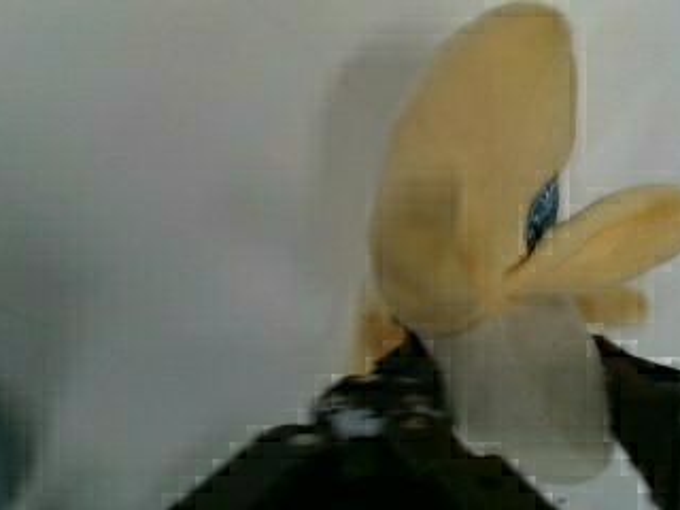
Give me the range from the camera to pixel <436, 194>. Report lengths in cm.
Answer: 17.1 centimetres
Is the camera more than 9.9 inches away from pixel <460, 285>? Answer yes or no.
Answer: No
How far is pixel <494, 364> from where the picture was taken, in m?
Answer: 0.153 metres
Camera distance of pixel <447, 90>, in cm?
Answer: 17.1 centimetres
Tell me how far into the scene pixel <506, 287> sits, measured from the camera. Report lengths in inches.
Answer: 6.6 inches
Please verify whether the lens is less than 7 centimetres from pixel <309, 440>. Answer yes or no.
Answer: No
